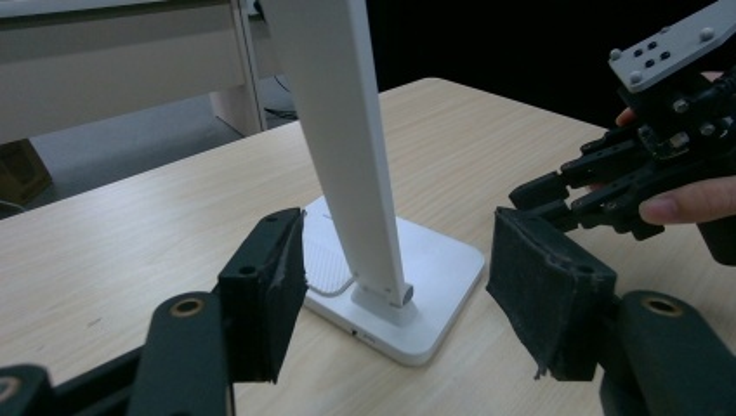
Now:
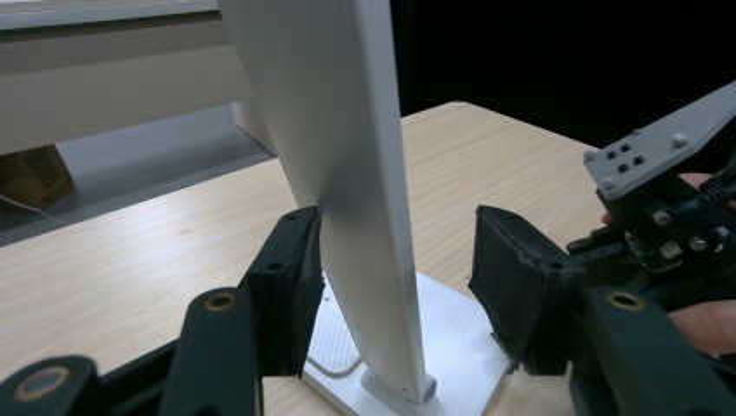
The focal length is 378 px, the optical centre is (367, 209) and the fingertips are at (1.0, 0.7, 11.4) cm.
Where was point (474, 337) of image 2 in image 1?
[450, 265]
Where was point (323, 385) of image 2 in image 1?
[321, 304]
